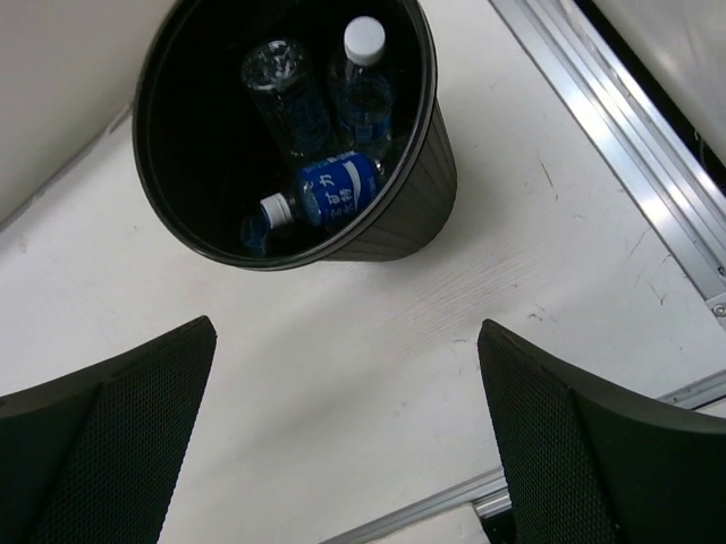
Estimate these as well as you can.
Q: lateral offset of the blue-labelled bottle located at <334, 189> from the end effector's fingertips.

left by 2.6cm

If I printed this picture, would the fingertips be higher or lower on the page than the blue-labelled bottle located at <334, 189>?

lower

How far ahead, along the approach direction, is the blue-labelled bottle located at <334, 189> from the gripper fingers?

around 27.9cm

